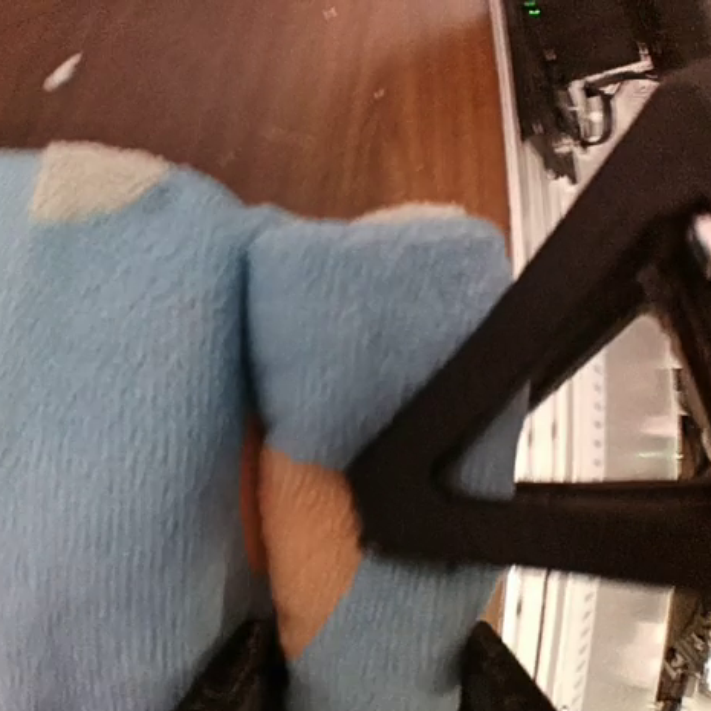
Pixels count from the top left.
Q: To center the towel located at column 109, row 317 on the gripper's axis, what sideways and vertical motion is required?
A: left: 3.9 cm, up: 6.6 cm
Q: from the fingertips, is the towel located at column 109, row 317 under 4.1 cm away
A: no
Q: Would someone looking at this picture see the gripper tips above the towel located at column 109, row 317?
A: no
